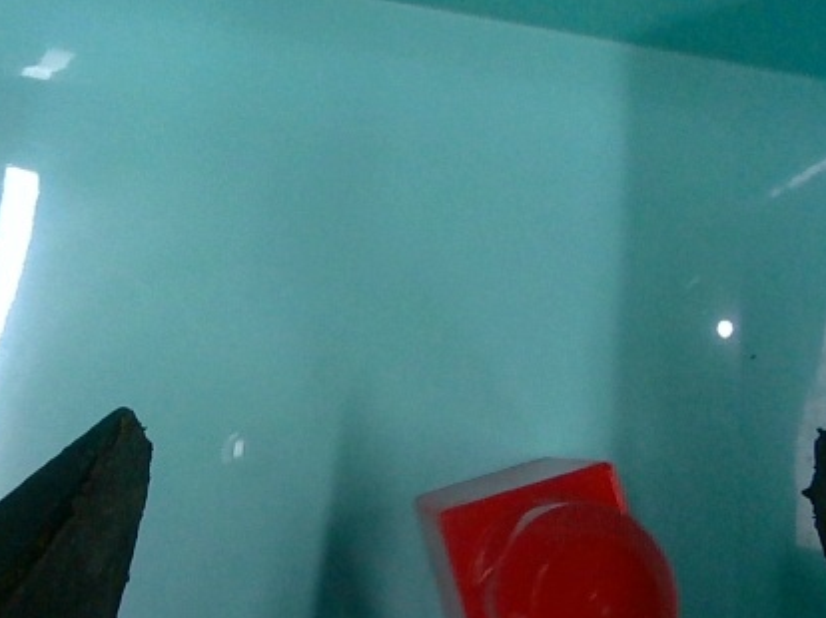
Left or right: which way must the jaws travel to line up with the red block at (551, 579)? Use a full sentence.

Measured against the claw, the red block at (551, 579) lies right.

